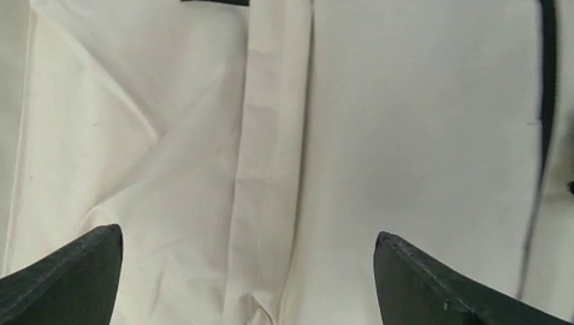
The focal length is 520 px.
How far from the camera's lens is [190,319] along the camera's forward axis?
0.308m

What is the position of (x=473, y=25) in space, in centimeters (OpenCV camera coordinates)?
(7.6, -5.6, 22.1)

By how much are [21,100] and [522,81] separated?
285mm

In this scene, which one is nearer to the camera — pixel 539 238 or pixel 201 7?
pixel 539 238

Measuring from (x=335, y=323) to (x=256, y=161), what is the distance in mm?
104

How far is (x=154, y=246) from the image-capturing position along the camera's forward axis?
29.8 cm

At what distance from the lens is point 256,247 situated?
12.10 inches

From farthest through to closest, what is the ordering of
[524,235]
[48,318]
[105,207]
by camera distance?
[105,207] > [524,235] > [48,318]

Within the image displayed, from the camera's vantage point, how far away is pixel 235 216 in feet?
1.012

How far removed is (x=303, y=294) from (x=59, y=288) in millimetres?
211

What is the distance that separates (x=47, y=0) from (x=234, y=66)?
0.125m

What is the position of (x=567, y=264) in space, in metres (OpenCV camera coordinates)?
(0.117, 0.043, 0.224)

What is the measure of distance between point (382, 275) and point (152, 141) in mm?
209

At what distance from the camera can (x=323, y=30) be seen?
1.028ft

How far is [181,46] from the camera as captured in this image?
1.063ft

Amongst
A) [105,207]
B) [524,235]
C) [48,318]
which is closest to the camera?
[48,318]

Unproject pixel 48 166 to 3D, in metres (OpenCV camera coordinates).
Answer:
(-0.151, 0.003, 0.320)

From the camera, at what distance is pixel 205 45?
32.4cm

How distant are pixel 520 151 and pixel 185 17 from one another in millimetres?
215

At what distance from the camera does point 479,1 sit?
220 mm

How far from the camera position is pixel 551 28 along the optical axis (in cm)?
20.0

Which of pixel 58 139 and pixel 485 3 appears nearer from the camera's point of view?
pixel 485 3
